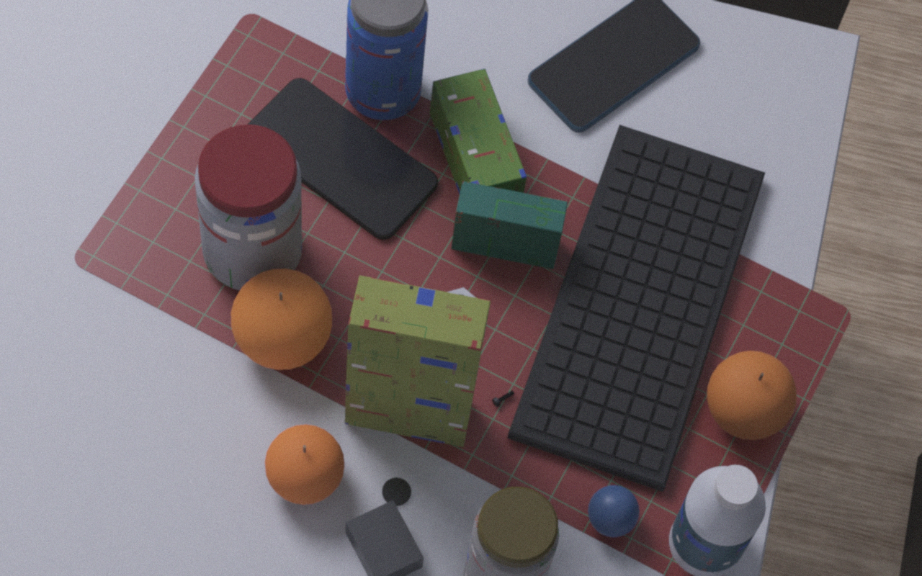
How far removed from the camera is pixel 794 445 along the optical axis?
2594 mm

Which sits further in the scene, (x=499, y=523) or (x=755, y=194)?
(x=755, y=194)

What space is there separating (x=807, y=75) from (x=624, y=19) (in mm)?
168

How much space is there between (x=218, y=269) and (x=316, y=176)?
0.13 meters

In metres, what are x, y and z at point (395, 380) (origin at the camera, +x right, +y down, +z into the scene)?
(-0.048, 0.069, 1.526)

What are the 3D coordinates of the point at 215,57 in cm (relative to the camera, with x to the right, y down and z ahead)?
(-21.1, -19.8, 176.1)

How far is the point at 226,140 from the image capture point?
1.56 meters

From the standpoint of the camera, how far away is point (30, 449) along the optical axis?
1.60 metres

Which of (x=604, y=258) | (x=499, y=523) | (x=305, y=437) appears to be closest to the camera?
(x=499, y=523)

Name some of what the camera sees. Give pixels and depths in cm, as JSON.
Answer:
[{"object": "coin", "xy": [396, 491], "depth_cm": 160.0}]

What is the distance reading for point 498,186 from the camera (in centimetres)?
166.9

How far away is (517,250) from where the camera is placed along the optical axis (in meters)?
1.67

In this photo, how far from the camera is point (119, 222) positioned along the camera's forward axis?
1.69 meters

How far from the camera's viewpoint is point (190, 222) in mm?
1691

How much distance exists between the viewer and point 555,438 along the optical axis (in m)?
1.61

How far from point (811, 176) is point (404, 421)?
16.75 inches

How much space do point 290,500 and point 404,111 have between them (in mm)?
365
